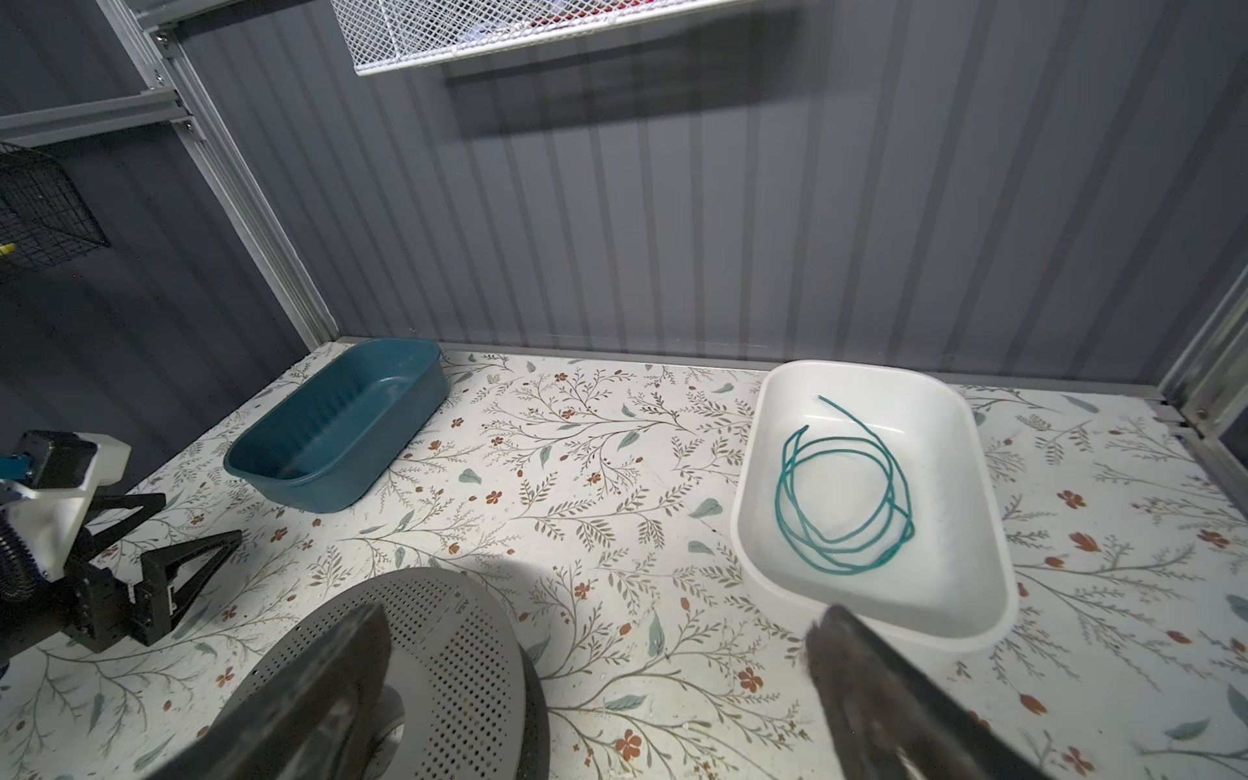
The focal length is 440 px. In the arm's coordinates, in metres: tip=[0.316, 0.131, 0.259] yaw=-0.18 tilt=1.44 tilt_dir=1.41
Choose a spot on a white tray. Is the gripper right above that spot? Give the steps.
White tray: at (938, 599)
Going straight down, the gripper lands: below the picture
Gap right in the picture ≈ 0.213 m
Gap up in the picture ≈ 0.125 m
Picture right, in the arm's axes = (cos(yaw), sin(yaw)) = (cos(-0.18), sin(-0.18)) = (0.984, -0.179)
Picture up, in the arm's axes = (-sin(yaw), cos(yaw)) = (0.179, 0.984)
Move = gap right × picture right + gap up × picture up = 0.213 × (0.984, -0.179) + 0.125 × (0.179, 0.984) = (0.232, 0.085) m
New position = tip + move = (0.316, 0.131) + (0.232, 0.085) = (0.548, 0.216) m
Distance to move = √(0.232² + 0.085²) = 0.247 m
Lined up (within 0.02 m)? 0.247 ≥ 0.02, so no
